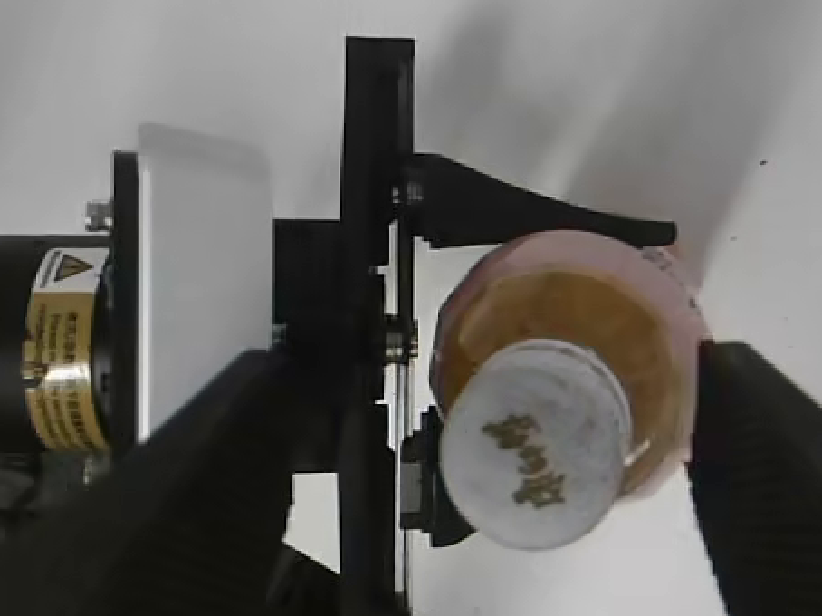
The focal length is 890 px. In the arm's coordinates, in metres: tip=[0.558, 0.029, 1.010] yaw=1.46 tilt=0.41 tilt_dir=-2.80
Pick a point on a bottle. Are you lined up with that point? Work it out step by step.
Bottle: pixel (569, 316)
Going straight down, the gripper lands at: (493, 412)
Gap right in the image ≈ 0.007 m
Gap up in the image ≈ 0.009 m
Image right, in the arm's axes = (cos(yaw), sin(yaw)) = (cos(1.46), sin(1.46)) = (0.111, 0.994)
Image up, in the arm's axes = (-sin(yaw), cos(yaw)) = (-0.994, 0.111)
Move = gap right · image right + gap up · image up = 0.007 · (0.111, 0.994) + 0.009 · (-0.994, 0.111) = (-0.008, 0.008) m
Target = tip + move = (0.558, 0.029) + (-0.008, 0.008) = (0.550, 0.037) m
Distance to move = √((-0.008)² + 0.008²) = 0.011 m
Lined up (within 0.02 m)? 0.011 < 0.02, so yes
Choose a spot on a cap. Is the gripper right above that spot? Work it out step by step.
Cap: pixel (535, 446)
Going straight down, the gripper lands at: (493, 412)
Gap right in the image ≈ 0.006 m
Gap up in the image ≈ -0.002 m
Image right, in the arm's axes = (cos(yaw), sin(yaw)) = (cos(1.46), sin(1.46)) = (0.111, 0.994)
Image up, in the arm's axes = (-sin(yaw), cos(yaw)) = (-0.994, 0.111)
Move = gap right · image right + gap up · image up = 0.006 · (0.111, 0.994) + (-0.002) · (-0.994, 0.111) = (0.003, 0.006) m
Target = tip + move = (0.558, 0.029) + (0.003, 0.006) = (0.561, 0.035) m
Distance to move = √(0.003² + 0.006²) = 0.007 m
Lined up (within 0.02 m)? 0.007 < 0.02, so yes
